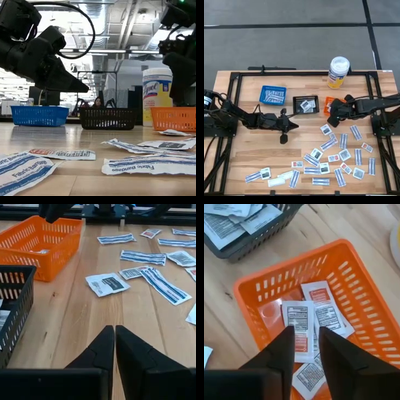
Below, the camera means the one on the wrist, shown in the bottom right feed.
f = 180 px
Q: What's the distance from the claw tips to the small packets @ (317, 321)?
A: ~8.6 cm
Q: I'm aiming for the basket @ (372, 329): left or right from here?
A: right
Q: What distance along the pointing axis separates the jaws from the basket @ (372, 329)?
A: ~6.1 cm
